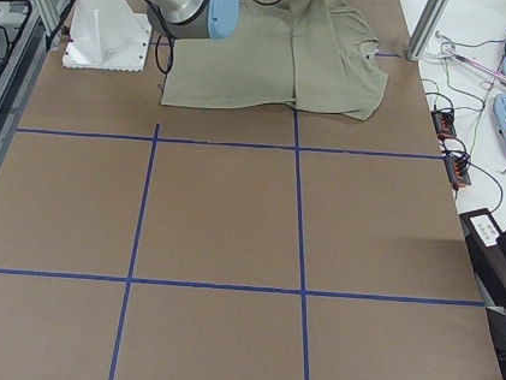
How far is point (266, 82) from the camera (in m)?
1.378
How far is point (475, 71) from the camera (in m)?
1.558
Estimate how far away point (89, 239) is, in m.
1.076
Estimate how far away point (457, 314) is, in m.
0.974
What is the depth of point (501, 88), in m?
1.509
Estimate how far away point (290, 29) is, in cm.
151.0
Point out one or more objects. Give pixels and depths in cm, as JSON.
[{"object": "orange black electronics board", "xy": [444, 123], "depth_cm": 137.4}]
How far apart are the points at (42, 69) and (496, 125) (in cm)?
144.3
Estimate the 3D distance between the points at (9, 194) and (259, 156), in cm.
66.5
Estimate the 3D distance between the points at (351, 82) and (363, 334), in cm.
75.1
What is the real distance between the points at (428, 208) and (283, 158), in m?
0.388
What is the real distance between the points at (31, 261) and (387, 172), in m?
0.930
